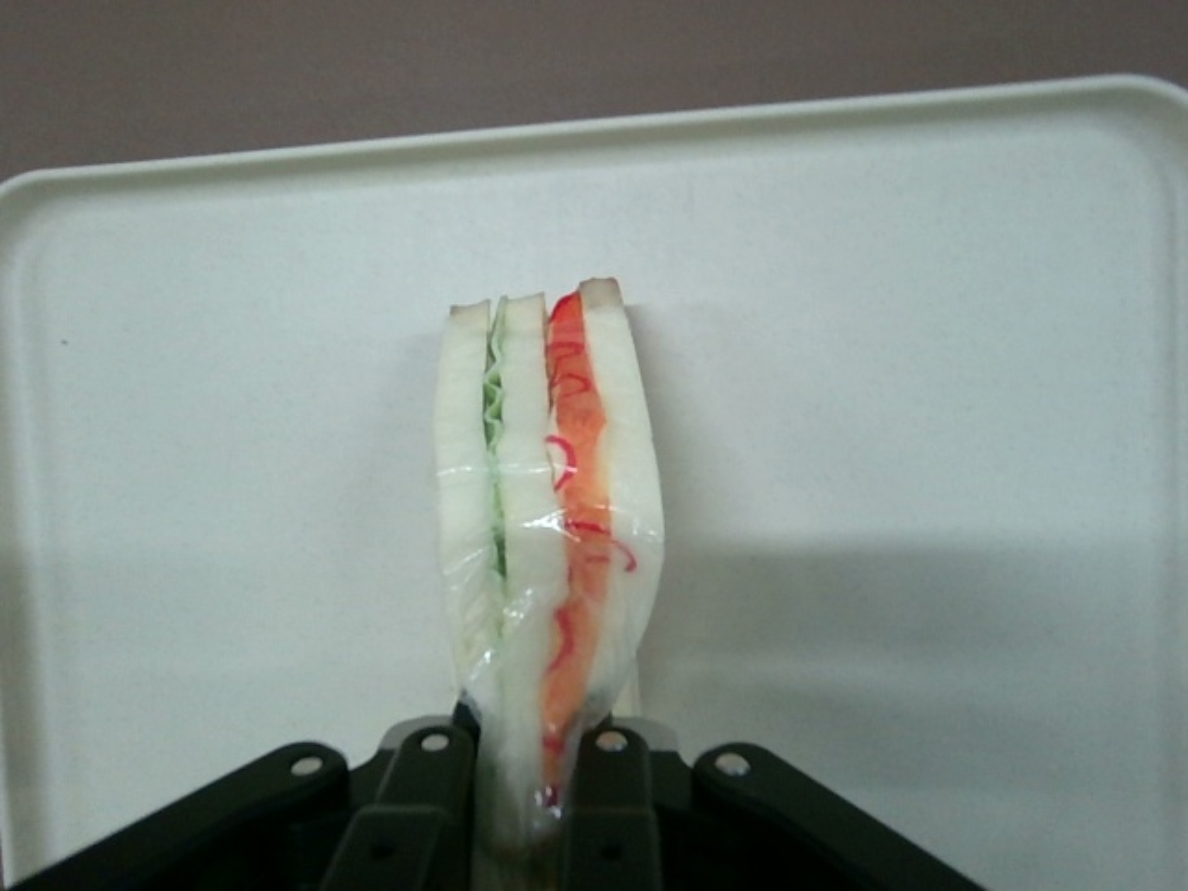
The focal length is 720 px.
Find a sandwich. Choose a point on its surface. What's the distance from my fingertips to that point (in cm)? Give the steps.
Where the fingertips would meet: pixel (545, 685), depth: about 16.3 cm
Sandwich: pixel (550, 539), depth: about 14.1 cm
Ahead = object depth - fingertip depth = 14.1 - 16.3 = -2.2 cm
Right of the fingertips: about 0.3 cm
Down from the fingertips: about -3.6 cm
Straight-line distance = sqrt(ahead^2 + right^2 + down^2) = sqrt((-2.2)^2 + 0.3^2 + (-3.6)^2) = 4.2 cm
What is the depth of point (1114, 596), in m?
0.210
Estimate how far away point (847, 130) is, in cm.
21.3
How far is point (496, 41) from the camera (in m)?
0.223
